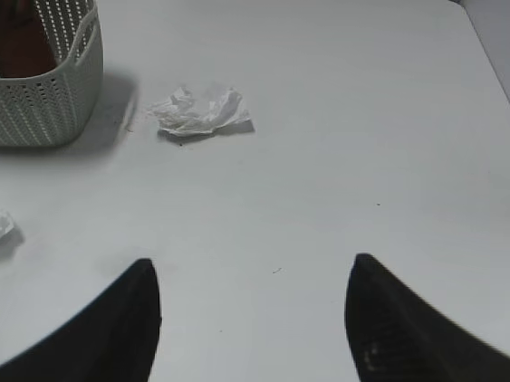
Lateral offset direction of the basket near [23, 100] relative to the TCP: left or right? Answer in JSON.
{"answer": "left"}
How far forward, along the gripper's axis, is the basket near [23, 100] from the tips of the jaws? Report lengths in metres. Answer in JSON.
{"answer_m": 0.268}
